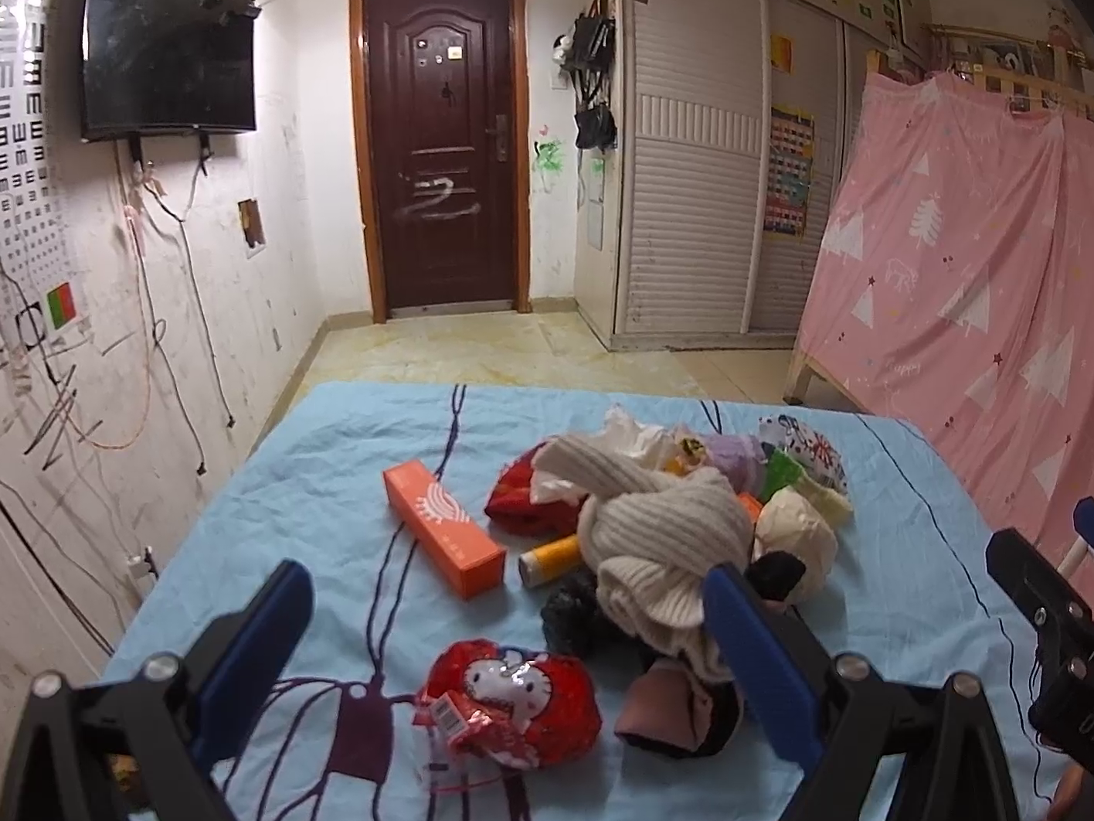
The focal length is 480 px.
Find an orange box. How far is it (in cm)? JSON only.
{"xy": [442, 528], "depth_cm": 23.5}
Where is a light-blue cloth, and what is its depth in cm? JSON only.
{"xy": [314, 509], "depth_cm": 27.8}
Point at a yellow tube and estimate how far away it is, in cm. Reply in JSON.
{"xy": [550, 559], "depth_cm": 22.6}
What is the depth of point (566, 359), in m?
2.186
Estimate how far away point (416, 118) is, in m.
2.046
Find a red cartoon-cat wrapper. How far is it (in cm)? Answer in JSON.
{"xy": [511, 706], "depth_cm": 15.2}
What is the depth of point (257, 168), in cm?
146.3
